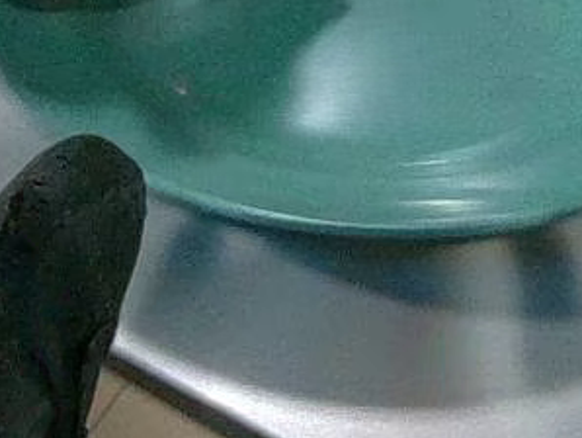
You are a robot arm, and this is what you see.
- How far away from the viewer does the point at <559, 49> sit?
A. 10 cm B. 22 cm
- B
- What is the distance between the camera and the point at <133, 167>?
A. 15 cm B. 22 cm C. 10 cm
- C
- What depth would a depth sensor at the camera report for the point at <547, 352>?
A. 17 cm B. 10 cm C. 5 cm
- A
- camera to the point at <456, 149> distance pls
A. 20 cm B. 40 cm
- A
